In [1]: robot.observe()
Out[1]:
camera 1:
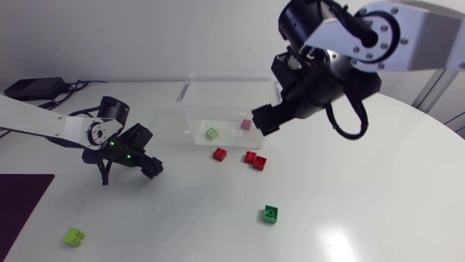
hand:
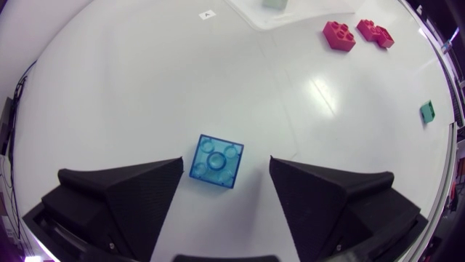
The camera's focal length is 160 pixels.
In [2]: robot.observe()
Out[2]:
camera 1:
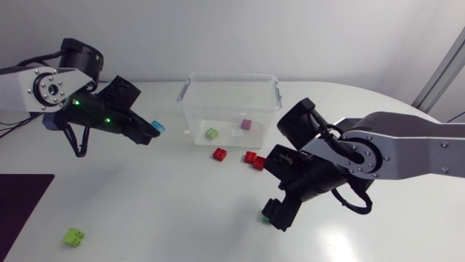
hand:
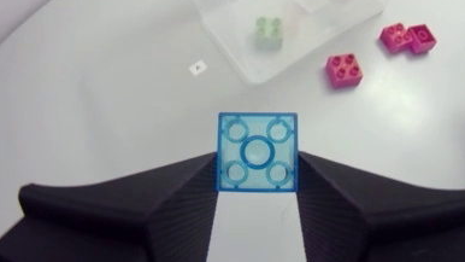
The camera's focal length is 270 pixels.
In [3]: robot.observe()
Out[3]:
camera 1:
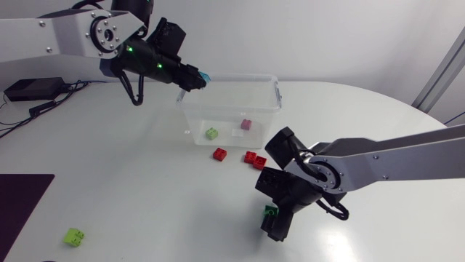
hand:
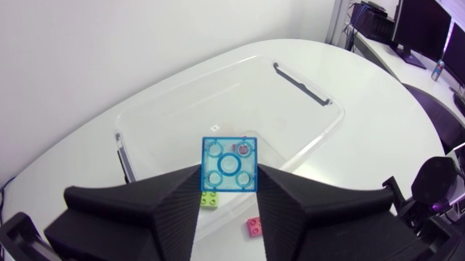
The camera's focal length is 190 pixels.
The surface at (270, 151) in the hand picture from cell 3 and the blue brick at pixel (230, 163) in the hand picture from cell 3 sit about 0.305 metres from each other.
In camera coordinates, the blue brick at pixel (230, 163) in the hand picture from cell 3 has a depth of 0.105 metres.
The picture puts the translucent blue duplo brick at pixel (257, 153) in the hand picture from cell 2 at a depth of 0.105 metres.
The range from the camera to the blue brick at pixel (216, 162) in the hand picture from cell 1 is 0.107 metres.
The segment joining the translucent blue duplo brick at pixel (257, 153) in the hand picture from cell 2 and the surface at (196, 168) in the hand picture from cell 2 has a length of 0.031 metres.
